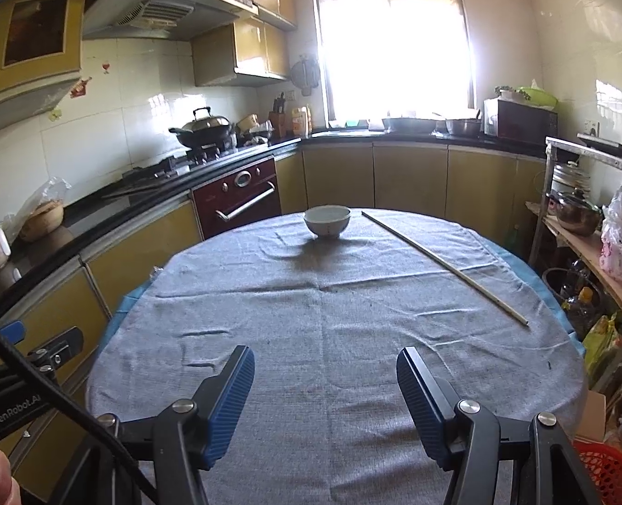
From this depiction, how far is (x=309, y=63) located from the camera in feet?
6.052

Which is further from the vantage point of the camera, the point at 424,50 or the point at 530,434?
the point at 424,50

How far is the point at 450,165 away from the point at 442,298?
1.250m

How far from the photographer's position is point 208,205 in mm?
921

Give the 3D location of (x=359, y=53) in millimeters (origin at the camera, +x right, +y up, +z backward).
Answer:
(354, 1555, -1776)

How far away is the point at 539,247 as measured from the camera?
0.848 metres

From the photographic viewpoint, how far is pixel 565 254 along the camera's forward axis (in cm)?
84.7

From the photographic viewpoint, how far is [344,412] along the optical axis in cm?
27.5

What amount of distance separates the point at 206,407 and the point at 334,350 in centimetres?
30.6

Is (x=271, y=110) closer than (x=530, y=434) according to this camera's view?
No

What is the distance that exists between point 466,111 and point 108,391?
2.277 metres

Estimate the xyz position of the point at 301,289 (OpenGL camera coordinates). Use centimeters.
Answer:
(-1.7, -6.6, -50.1)

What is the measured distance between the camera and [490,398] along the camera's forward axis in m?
0.248

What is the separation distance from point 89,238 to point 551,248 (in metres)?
1.609

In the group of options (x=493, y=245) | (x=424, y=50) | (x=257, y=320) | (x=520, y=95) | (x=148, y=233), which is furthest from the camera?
(x=424, y=50)

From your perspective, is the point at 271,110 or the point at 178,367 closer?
the point at 178,367

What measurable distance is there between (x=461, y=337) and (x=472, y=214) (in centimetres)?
135.7

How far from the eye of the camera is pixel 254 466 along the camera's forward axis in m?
0.222

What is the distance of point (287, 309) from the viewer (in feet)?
1.490

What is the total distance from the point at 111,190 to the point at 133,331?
91.5 centimetres

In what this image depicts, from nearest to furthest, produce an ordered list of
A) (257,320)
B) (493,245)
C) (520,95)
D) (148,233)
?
1. (257,320)
2. (493,245)
3. (148,233)
4. (520,95)

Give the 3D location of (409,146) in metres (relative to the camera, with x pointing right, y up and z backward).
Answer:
(0.543, 0.603, -1.444)

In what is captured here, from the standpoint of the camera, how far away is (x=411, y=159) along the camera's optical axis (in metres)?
1.467
